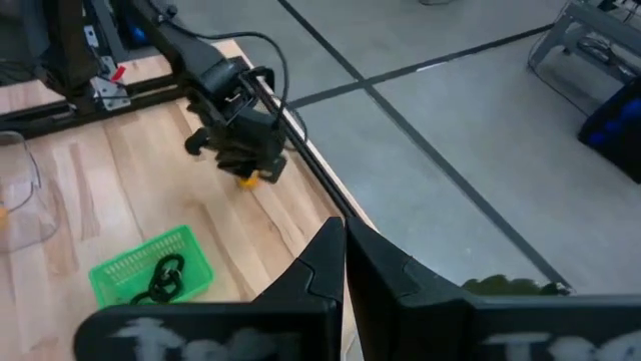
distance from camera to the surface at (541, 135):
216 centimeters.
farther from camera (the surface at (123, 176) vs the surface at (416, 282)):
The surface at (123, 176).
sensor-to-surface at (148, 186) distance:
63 centimeters.
the surface at (609, 202) depth estimate:
190 centimeters.
the surface at (73, 216) ↔ the surface at (148, 186) distance:
13 centimeters.
camera-nearest of the surface at (73, 216) and the surface at (311, 24):
The surface at (73, 216).
spatial distance the surface at (609, 202) to the surface at (541, 135):
54 centimeters.
